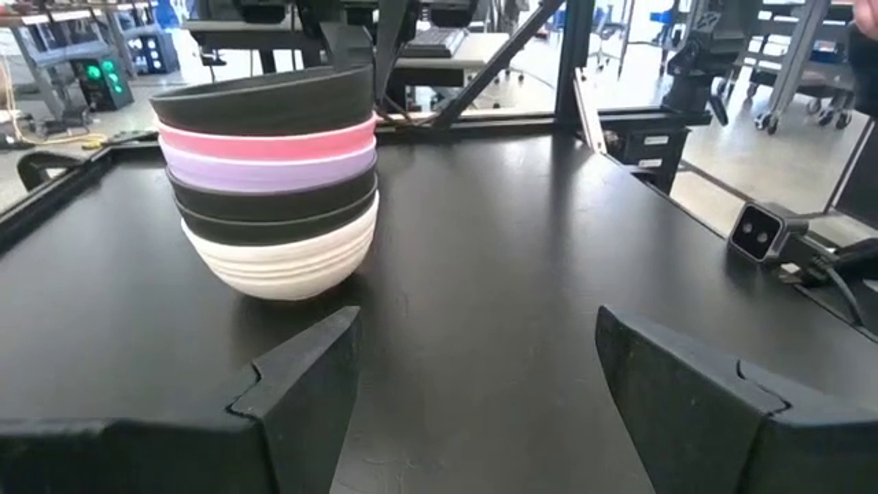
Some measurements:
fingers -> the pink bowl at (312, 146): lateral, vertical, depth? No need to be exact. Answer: left: 9 cm, up: 2 cm, forward: 17 cm
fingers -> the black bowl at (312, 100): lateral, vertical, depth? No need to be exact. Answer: left: 9 cm, up: 5 cm, forward: 17 cm
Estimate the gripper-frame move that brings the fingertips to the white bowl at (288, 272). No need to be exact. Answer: left: 12 cm, down: 6 cm, forward: 18 cm
